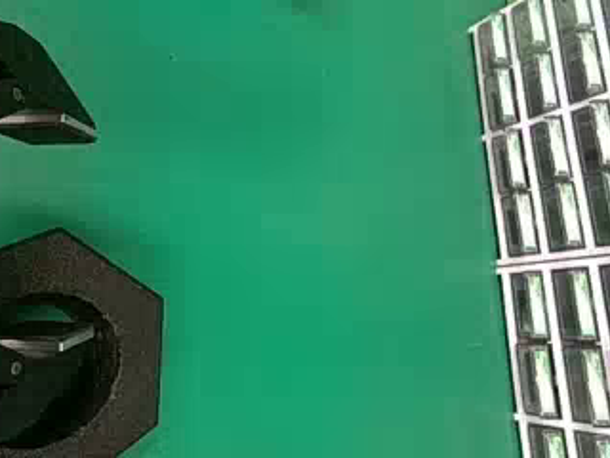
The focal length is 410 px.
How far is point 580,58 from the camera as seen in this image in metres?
0.470

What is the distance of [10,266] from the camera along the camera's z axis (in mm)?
128

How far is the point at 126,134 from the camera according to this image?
0.724 ft

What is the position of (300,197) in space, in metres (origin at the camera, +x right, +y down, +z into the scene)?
(-0.004, -0.023, 0.301)

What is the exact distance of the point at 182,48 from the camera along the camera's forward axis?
0.838 feet

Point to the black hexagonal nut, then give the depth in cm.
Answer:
(140, 352), 15.5 cm

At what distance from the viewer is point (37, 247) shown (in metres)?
0.134

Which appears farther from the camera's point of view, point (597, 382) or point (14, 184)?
point (597, 382)

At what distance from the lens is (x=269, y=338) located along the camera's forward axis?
260 mm

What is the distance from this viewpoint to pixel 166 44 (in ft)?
0.815

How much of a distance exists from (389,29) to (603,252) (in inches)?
12.21

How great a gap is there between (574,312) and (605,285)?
0.125ft

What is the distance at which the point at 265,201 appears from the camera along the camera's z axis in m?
0.278

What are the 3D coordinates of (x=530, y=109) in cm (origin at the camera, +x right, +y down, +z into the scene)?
(26.1, -13.9, 49.9)

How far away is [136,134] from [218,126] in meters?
0.056

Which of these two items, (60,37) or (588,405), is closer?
(60,37)

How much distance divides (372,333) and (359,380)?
39mm

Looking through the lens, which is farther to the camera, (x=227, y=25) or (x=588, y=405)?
(x=588, y=405)
